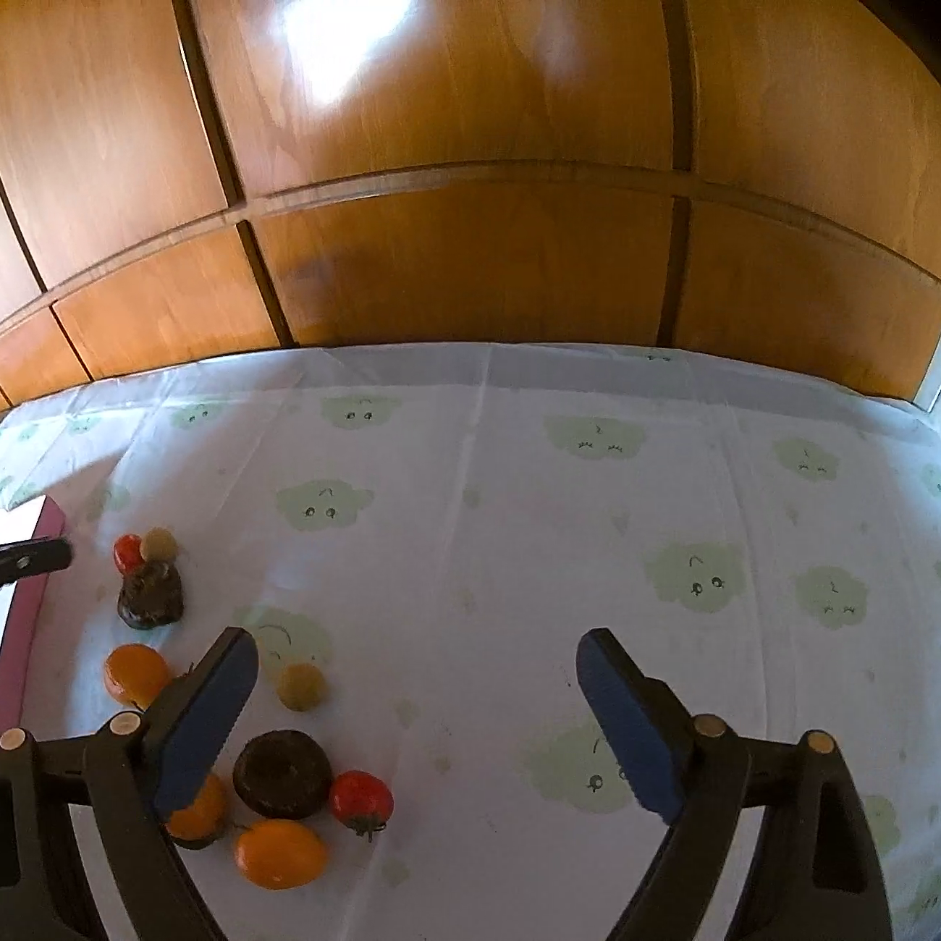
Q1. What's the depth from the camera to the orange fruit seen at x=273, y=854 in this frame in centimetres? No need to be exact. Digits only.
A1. 13

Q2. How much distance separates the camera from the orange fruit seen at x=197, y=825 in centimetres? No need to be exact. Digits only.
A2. 14

